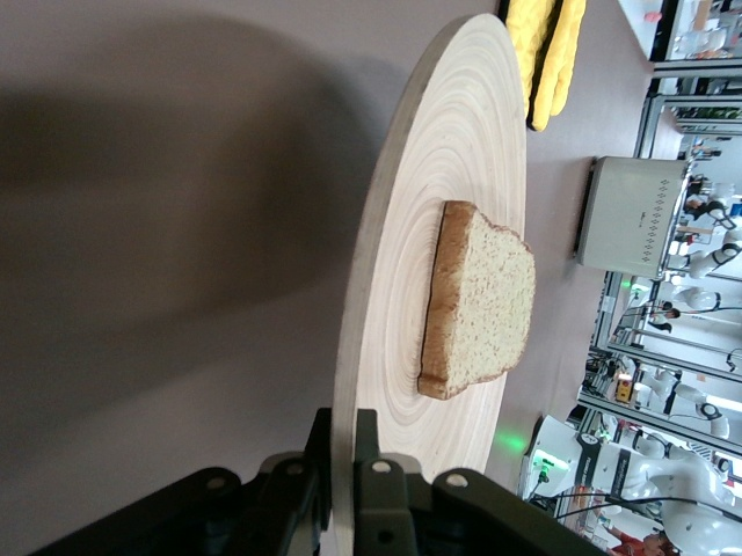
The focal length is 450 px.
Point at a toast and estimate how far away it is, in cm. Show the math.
Position in the image: (482, 298)
Edge pixels: (467, 387), (492, 222)
Span in the image = √((492 − 467)² + (387 − 222)²) = 167 px
Physical span ≈ 10.3 cm
Distance = focal length × physical span ÷ span in the image = 450 × 10.3 ÷ 167 = 27.8 cm
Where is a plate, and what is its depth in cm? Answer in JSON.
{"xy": [394, 300], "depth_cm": 21.5}
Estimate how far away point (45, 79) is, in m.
0.155
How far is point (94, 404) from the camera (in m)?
0.194
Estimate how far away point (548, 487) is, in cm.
109.3
